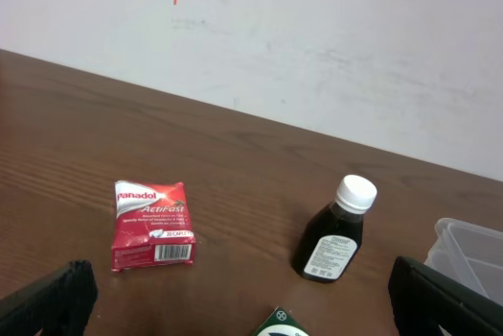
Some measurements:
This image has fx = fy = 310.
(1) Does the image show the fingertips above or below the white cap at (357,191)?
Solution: The fingertips appear below the white cap at (357,191) in the image.
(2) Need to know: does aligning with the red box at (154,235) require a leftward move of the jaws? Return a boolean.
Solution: true
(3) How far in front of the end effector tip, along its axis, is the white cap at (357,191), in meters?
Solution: Around 0.149 m to go.
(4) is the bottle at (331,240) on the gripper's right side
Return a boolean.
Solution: true
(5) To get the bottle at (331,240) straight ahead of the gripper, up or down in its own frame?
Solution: To aim directly at the bottle at (331,240), the end effector must shift, in its own frame, down.
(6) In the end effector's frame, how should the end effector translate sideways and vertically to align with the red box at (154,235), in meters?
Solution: The alignment correction needed for the red box at (154,235) in the end effector's frame is 0.069 m to the left and 0.101 m down.
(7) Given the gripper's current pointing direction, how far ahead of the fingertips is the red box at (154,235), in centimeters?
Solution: I'd say 14.2 cm.
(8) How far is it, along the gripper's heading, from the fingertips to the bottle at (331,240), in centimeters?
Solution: 14.8 cm along the approach axis.
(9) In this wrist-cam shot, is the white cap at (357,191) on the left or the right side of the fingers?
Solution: Right, I think.
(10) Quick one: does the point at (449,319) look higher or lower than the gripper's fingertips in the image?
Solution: In the image, the point at (449,319) appears lower than the gripper's fingertips.
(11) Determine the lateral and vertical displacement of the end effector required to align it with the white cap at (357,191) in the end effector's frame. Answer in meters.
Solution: Move 0.101 m to the right and 0.061 m down.
